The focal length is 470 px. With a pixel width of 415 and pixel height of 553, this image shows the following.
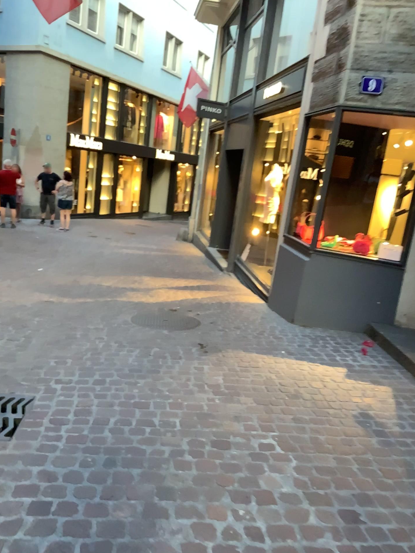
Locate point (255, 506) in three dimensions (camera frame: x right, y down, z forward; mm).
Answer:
(194, 928, 1896)

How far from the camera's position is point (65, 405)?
261 centimetres

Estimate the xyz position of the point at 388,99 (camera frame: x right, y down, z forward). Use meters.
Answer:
(1.68, -1.64, 4.32)

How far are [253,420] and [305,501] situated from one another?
712 mm

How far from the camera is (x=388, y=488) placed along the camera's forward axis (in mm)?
2125

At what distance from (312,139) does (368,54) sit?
37.2 inches

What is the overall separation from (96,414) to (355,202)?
3370 mm

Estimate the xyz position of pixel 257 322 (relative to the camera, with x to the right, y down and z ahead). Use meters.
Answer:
(0.52, 0.48, 4.88)

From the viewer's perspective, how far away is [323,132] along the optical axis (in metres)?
4.72

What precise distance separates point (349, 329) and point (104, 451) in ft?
10.8

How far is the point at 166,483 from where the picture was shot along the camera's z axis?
1.98m

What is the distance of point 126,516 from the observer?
69.1 inches

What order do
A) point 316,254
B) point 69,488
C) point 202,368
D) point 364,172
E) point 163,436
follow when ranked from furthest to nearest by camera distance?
point 316,254, point 364,172, point 202,368, point 163,436, point 69,488

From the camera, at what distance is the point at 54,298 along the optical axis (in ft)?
16.2

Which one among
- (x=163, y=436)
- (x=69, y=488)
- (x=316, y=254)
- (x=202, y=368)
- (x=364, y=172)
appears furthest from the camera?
(x=316, y=254)

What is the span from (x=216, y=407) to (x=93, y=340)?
1.45 m

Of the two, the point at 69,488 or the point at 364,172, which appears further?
the point at 364,172

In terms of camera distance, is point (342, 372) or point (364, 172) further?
point (364, 172)

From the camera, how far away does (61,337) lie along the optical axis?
149 inches

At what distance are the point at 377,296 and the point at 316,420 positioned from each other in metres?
2.34

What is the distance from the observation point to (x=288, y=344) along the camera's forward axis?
4220mm

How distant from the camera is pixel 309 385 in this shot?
10.7 ft

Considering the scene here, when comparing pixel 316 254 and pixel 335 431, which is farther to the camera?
pixel 316 254
